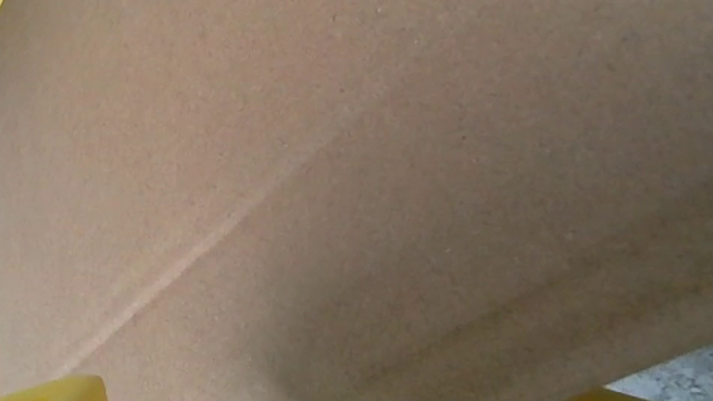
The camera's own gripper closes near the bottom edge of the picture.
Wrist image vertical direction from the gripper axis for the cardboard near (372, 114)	Up.
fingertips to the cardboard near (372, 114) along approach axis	1 inch.
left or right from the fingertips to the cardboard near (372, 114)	Right.
